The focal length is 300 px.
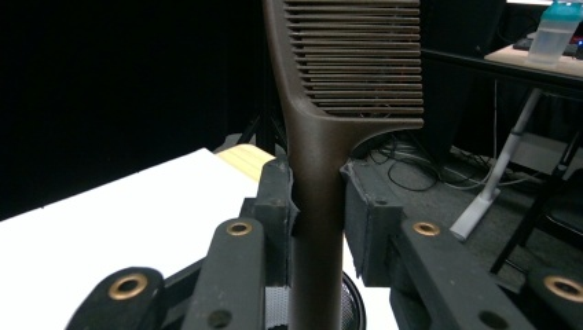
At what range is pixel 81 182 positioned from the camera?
78.4 cm

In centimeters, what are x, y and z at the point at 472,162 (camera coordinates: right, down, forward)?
(105.4, -1.5, 171.7)

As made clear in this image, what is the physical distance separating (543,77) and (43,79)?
1166mm

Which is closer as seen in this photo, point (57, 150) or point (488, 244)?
point (57, 150)

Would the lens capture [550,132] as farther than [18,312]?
Yes

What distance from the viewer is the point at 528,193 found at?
1.55m

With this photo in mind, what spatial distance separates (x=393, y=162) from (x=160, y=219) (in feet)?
5.26

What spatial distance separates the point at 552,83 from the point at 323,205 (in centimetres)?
91.3

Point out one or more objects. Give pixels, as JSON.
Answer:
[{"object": "water bottle", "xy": [553, 32]}, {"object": "dark brown comb", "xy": [344, 83]}]

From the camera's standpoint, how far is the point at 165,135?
3.075ft

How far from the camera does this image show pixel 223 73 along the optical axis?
103.0 cm

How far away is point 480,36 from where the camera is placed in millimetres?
1211

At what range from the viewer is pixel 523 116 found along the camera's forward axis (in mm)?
1193

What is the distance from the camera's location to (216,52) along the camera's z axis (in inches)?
38.54

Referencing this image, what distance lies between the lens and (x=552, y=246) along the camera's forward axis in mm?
1227

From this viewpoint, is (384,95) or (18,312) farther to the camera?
(18,312)

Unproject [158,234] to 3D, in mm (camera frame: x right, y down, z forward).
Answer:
(-159, 83, 360)

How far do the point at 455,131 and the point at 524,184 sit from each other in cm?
60.7
